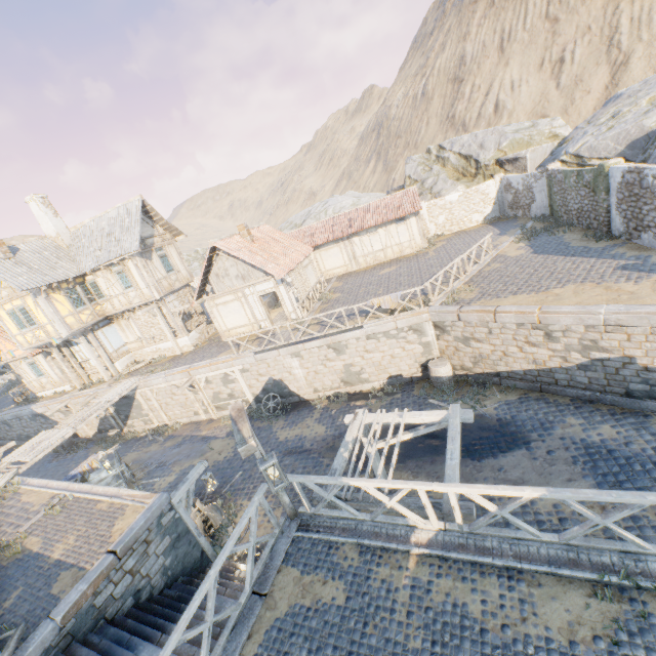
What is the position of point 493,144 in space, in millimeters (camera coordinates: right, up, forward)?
(13950, 15505, 27641)

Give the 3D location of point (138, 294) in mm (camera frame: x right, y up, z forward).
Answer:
(-12000, 2114, 20812)

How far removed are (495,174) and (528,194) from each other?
13.0ft

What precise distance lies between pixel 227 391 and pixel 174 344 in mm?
6265

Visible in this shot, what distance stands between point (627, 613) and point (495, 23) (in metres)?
72.3

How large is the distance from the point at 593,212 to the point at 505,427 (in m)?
12.3

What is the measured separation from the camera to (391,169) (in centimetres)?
6038

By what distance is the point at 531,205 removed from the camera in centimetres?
2277

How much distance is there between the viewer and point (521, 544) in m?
5.07

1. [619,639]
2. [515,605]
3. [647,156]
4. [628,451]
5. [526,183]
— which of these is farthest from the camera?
[526,183]

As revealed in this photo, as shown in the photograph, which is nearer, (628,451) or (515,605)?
(515,605)

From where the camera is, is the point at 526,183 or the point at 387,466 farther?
the point at 526,183

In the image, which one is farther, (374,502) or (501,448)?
(501,448)

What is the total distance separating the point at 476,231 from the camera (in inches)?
990

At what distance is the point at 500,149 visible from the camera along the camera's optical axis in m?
26.9

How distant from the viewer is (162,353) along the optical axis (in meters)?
23.0

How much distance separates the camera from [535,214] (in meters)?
21.9

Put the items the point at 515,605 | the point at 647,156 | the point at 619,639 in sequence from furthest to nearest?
the point at 647,156 > the point at 515,605 > the point at 619,639

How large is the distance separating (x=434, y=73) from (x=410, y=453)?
7097cm

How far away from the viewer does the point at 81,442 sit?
23109 millimetres

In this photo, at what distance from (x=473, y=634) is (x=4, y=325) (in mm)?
26888

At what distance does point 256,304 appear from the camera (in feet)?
65.6

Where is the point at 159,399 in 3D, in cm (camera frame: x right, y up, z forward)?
(-1027, -434, 1998)
